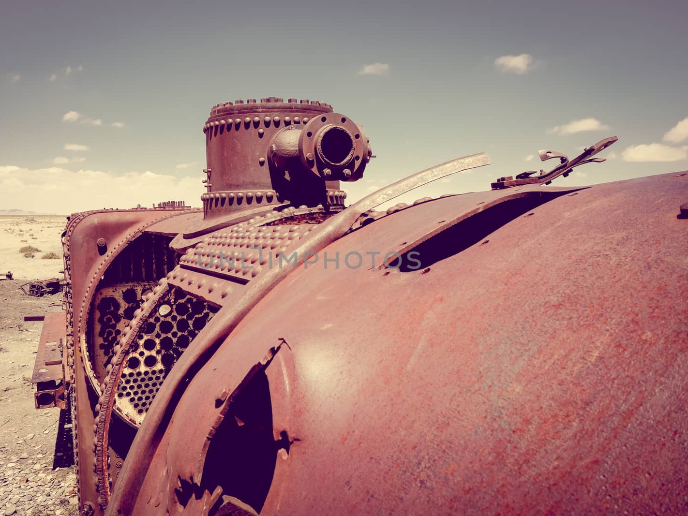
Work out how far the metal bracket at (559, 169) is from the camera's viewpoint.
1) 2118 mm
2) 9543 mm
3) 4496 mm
1) 2118 mm
